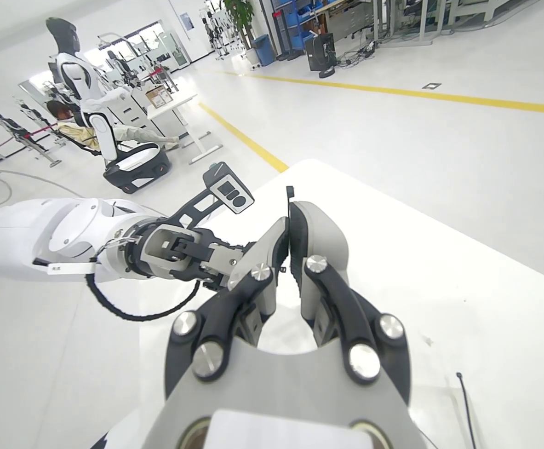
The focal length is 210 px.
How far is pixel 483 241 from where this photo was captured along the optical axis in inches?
35.45

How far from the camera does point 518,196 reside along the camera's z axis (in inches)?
37.20

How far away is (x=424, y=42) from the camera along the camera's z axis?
242.6cm

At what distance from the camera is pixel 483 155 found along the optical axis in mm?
1165

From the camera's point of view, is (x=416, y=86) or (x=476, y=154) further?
(x=416, y=86)

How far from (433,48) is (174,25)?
6.206 meters

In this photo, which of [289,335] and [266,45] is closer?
[289,335]

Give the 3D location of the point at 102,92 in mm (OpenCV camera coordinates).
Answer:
(-1676, -1320, 2129)

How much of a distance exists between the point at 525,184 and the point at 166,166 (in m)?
3.247

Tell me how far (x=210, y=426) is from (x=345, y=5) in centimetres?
459.8

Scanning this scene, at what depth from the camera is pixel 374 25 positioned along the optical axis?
2862 millimetres

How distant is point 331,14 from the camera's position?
3.057 metres

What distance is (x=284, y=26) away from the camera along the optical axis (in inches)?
152.98

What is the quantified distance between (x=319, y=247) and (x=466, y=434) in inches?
11.85

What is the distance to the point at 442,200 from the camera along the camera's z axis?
1102mm

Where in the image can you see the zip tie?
(290, 193)

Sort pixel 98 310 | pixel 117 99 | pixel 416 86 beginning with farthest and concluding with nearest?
pixel 117 99
pixel 416 86
pixel 98 310

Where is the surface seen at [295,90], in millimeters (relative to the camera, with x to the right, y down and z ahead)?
(384, -2091, 3068)
